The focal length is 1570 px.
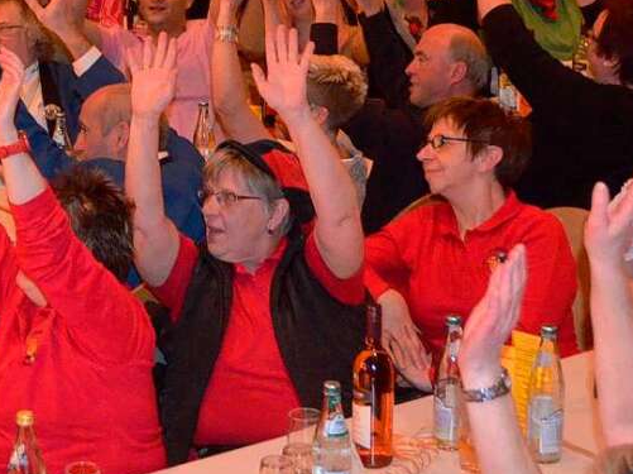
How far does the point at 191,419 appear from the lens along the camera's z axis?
11.2ft

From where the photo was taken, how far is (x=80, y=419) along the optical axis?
3.12 metres

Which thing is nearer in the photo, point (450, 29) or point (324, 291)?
point (324, 291)

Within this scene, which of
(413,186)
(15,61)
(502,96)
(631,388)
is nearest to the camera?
(631,388)

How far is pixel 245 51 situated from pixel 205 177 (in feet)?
9.91

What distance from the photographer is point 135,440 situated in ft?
10.4

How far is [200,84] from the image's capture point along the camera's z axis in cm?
579

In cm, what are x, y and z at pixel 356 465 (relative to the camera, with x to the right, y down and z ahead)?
(8, 44, 305)

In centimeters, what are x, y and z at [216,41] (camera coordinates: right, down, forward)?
(-29, -57, 453)

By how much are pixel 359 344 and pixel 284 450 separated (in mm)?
570

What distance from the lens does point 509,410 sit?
2.11m

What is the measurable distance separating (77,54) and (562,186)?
175 cm

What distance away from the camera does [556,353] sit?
3.16m

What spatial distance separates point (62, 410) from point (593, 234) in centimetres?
119

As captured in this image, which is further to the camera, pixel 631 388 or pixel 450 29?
pixel 450 29

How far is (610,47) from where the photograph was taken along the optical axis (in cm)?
471

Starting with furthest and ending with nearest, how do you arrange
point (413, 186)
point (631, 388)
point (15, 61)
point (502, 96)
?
point (502, 96) → point (413, 186) → point (15, 61) → point (631, 388)

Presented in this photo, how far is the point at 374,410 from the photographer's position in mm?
3097

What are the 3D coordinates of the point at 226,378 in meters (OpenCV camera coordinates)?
(-0.20, 0.31, 3.43)

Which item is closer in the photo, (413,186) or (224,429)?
(224,429)

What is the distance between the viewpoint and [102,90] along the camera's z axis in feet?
14.5

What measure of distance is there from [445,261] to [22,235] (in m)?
1.23

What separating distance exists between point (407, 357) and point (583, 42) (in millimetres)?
3393
